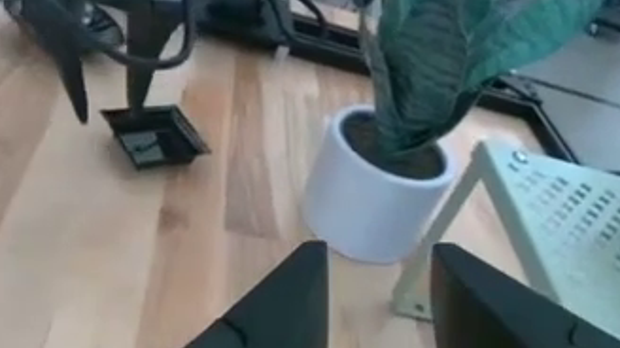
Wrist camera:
As viewed by the camera, the gripper fingers sit, relative to the small square black plate @ 155,133, on the right.
To reach the small square black plate @ 155,133, the white pot @ 369,207 would have to move horizontally in the image, toward the left.
Vertical direction of the small square black plate @ 155,133 from the white pot @ 369,207 in the frame: up
